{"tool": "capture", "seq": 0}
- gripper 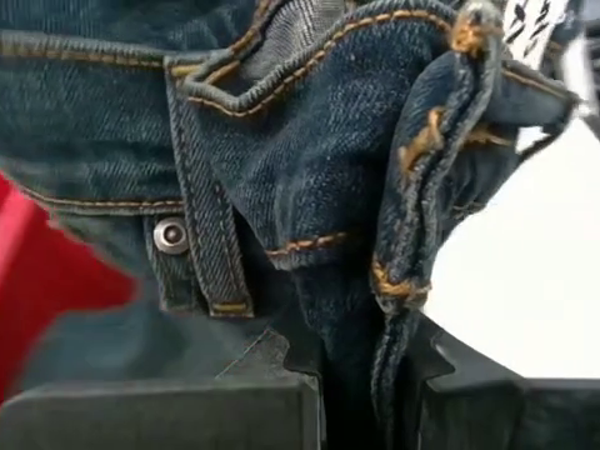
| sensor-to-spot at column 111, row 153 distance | 11.6 centimeters. |
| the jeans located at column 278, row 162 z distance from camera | 8.1 centimeters. |
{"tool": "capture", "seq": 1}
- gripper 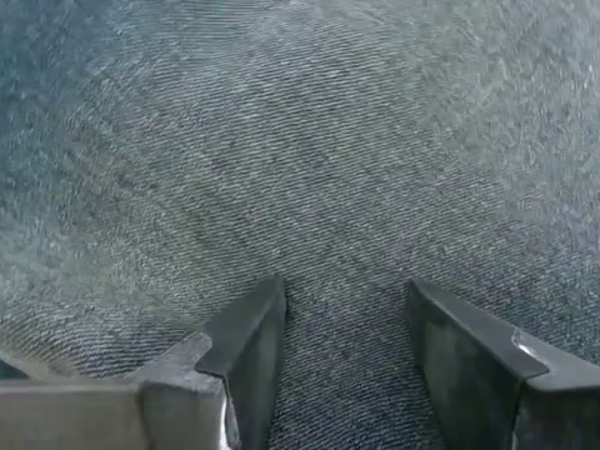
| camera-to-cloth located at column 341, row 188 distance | 12.1 centimeters. |
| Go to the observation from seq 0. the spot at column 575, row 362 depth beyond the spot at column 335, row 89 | 23.7 centimeters. |
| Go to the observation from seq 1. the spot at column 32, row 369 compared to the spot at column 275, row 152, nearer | The spot at column 32, row 369. |
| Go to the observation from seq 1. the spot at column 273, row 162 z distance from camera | 12.2 centimeters. |
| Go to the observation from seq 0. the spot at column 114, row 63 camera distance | 10.9 centimeters. |
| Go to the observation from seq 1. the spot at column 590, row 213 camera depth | 12.4 centimeters. |
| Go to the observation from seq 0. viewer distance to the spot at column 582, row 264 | 34.8 centimeters. |
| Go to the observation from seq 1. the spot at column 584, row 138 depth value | 13.3 centimeters. |
